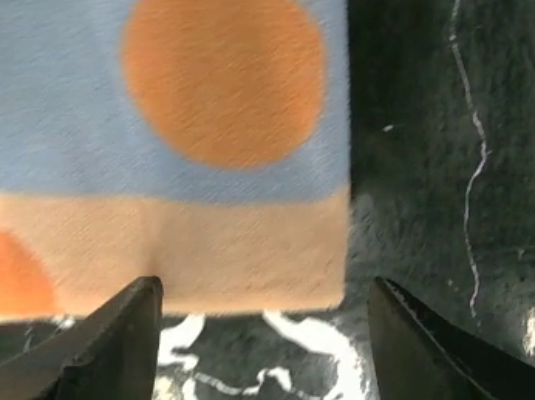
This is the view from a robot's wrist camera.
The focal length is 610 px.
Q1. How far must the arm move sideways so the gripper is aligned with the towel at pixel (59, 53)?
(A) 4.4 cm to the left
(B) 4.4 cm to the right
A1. A

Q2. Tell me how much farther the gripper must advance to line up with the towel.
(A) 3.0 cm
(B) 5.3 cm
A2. A

